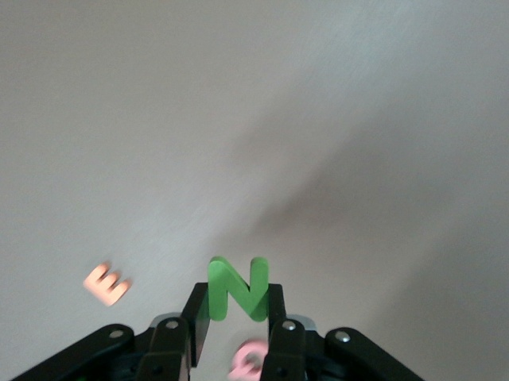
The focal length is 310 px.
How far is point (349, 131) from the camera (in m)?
0.260
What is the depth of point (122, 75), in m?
0.258
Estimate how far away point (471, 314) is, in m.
0.265
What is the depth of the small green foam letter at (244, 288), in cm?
15.5
